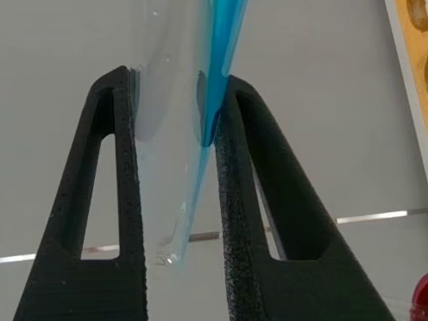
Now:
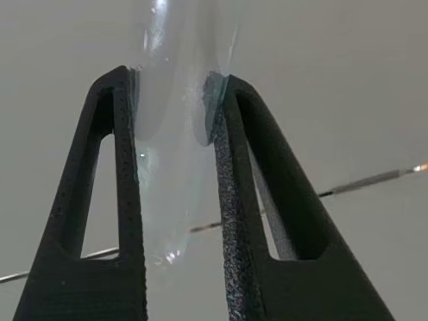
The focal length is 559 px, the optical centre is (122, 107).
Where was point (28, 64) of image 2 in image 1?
out of view
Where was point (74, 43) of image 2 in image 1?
out of view
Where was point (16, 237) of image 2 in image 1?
out of view
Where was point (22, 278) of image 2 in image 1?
out of view
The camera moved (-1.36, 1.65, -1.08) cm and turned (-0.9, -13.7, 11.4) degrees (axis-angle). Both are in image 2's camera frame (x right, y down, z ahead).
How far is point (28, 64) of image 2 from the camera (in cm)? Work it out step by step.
In image 1: out of view, so can't triangulate
Depth by eye: about 47.8 cm
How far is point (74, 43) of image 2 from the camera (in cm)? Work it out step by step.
In image 1: out of view, so can't triangulate
Depth by eye: about 46.9 cm
